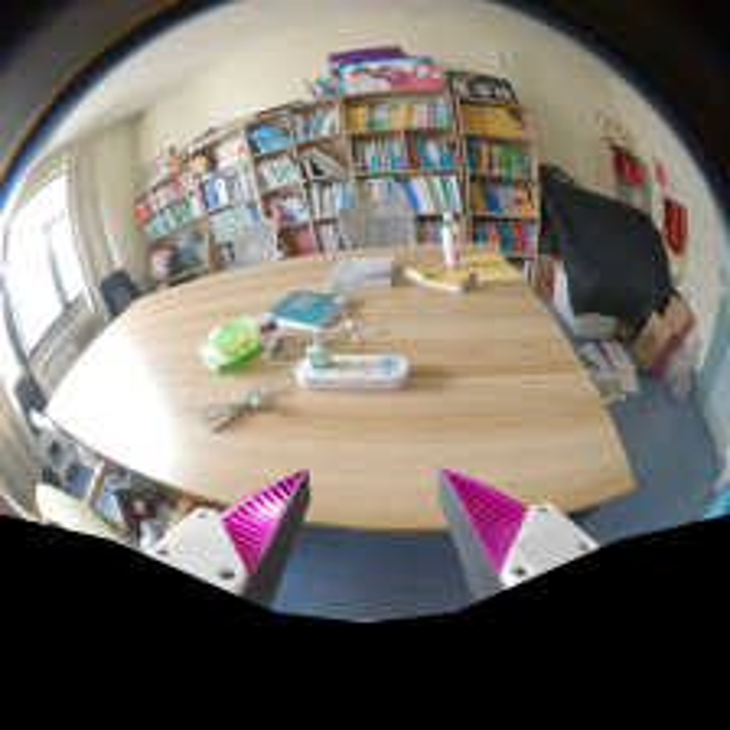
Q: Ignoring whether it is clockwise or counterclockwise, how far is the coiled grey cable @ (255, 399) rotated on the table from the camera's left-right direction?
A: 32°
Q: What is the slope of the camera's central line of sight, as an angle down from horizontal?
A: 39°
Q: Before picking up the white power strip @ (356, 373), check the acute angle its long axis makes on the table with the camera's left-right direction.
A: 8°
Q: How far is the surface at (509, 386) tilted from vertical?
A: 90°
